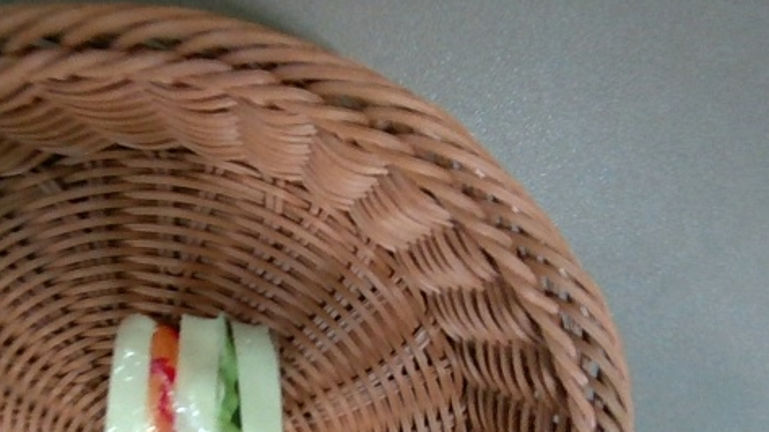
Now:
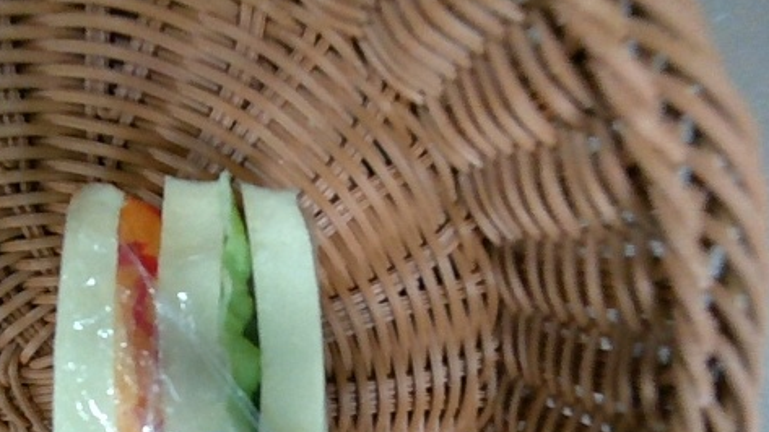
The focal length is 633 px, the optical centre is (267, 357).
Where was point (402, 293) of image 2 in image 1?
[390, 377]
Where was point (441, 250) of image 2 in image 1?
[417, 346]
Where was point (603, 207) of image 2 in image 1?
[518, 331]
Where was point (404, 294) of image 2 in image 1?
[392, 379]
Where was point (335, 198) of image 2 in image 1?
[339, 315]
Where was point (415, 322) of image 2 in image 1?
[402, 397]
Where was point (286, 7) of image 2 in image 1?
[297, 192]
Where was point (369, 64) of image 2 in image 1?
[357, 226]
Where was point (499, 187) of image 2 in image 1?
[453, 308]
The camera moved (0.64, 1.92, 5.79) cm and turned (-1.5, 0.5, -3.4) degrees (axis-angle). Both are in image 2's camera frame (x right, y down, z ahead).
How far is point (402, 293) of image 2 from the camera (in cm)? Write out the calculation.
Match in image 1: (390, 377)
Lens distortion: small
Without the rotation = (390, 377) rotated by (1.5, -0.5, 3.4) degrees = (383, 367)
Parallax in y = 367 − 293 = 74 px
Pixels from centre = 367 − 357 = 10 px
Depth = (focal length × move down − pixels from centre × move ahead) / parallax = (633 × 1.92 − 10 × 5.79) / 74 = (1215.36 − 57.9) / 74 = 1157.46 / 74 = 15.6 cm
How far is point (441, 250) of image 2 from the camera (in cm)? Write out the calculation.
Match in image 1: (417, 346)
Lens distortion: small
Without the rotation = (417, 346) rotated by (1.5, -0.5, 3.4) degrees = (412, 338)
Parallax in y = 338 − 250 = 88 px
Pixels from centre = 338 − 357 = -19 px
Depth = (focal length × move down − pixels from centre × move ahead) / parallax = (633 × 1.92 − (-19) × 5.79) / 88 = (1215.36 − (-110.01)) / 88 = 1325.37 / 88 = 15.1 cm
